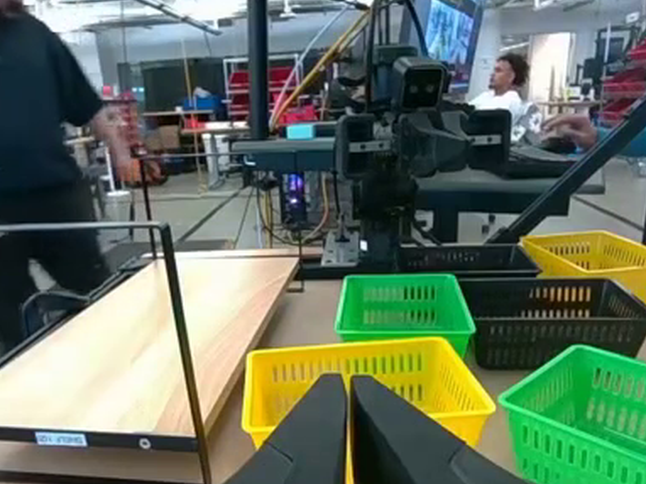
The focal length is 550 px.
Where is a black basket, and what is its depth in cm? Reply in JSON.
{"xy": [470, 261], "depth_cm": 73.7}
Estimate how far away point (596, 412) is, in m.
0.454
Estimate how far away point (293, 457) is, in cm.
7.0
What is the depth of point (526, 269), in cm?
70.4
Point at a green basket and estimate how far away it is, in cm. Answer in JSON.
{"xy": [640, 437], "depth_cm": 43.0}
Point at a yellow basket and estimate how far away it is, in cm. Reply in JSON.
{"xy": [591, 246], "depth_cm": 76.0}
